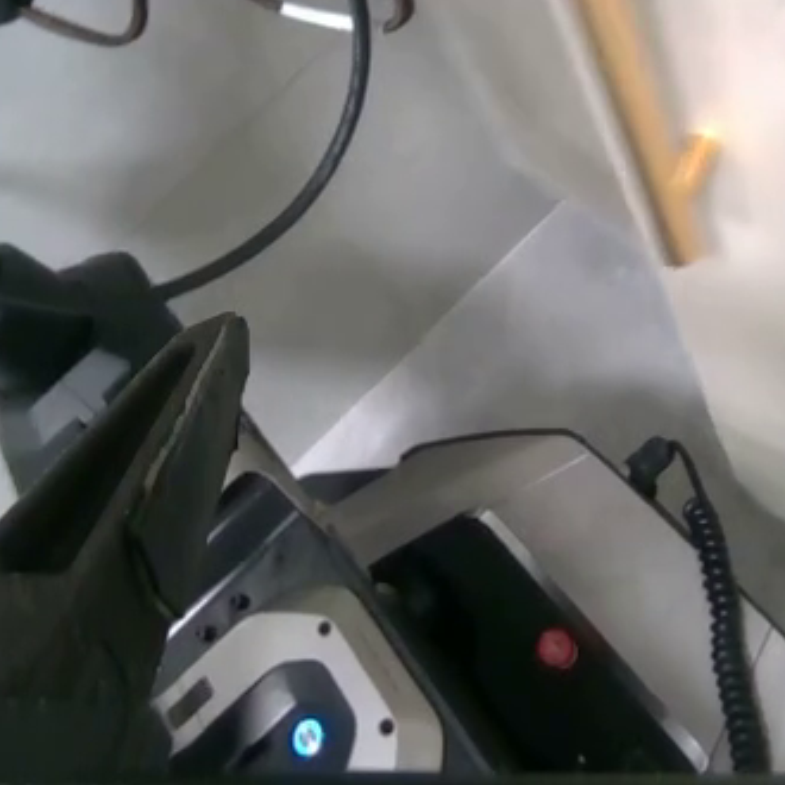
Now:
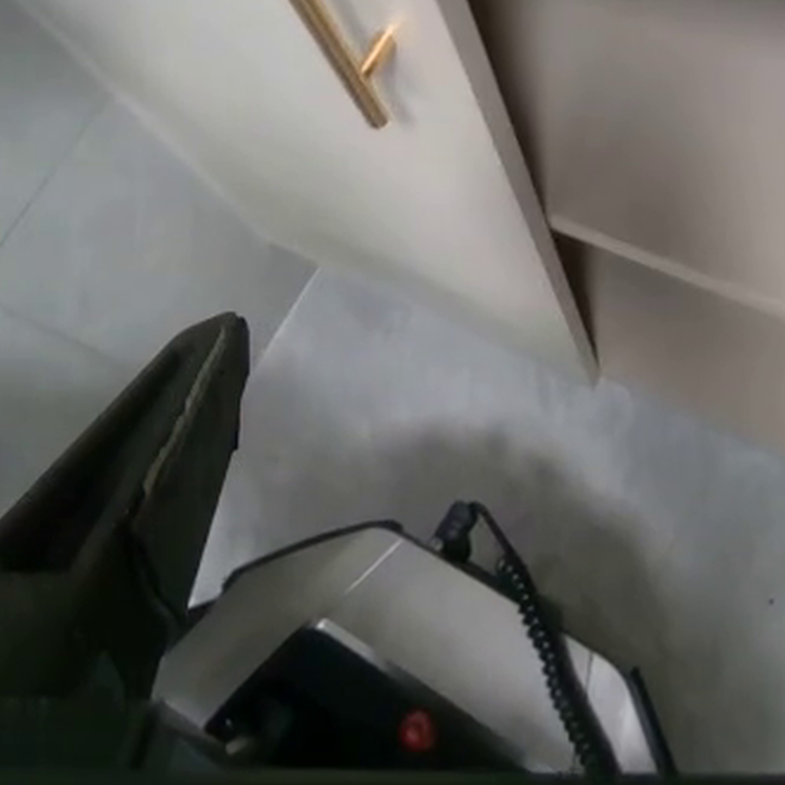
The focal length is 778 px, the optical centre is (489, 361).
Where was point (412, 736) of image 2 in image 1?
[551, 650]
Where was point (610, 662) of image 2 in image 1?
out of view
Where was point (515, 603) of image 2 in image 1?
[696, 548]
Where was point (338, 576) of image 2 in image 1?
[514, 474]
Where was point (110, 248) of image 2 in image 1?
[374, 125]
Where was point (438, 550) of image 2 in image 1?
[625, 476]
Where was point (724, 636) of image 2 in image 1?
out of view
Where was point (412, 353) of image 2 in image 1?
[635, 303]
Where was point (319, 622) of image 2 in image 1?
[484, 513]
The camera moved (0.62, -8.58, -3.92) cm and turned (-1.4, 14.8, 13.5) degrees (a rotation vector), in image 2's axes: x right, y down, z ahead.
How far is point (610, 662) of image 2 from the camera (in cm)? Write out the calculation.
In image 1: out of view, so can't triangulate
Depth by eye ≈ 57.5 cm
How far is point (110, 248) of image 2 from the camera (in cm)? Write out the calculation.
In image 1: (374, 125)
Lens distortion: small
With the camera's turn undone = (374, 125) rotated by (1.4, -14.8, -13.5) degrees = (94, 144)
Disparity in y = 144 − 248 = -104 px
Pixels from centre = 144 − 361 = -217 px
Depth = (focal length × move down − pixels from centre × move ahead) ÷ disparity = (778 × (-8.58) − (-217) × (-3.92)) ÷ (-104) = (-6675.24 − 850.64) ÷ (-104) = -7525.88 ÷ (-104) = 72.4 cm
